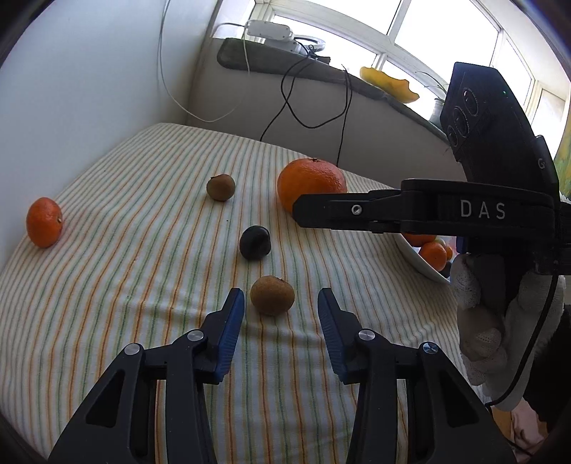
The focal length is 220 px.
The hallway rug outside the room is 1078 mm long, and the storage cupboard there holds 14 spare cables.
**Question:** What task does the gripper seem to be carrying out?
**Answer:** Picking up round fruit

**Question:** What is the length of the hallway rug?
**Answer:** The hallway rug is 1078 mm long.

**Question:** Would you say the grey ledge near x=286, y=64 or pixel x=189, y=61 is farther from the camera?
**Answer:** The grey ledge near x=286, y=64

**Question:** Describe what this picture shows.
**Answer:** A black robotic gripper reaches over a striped wooden table with several round, fruit-like items on it, near a window with cables hanging below it.

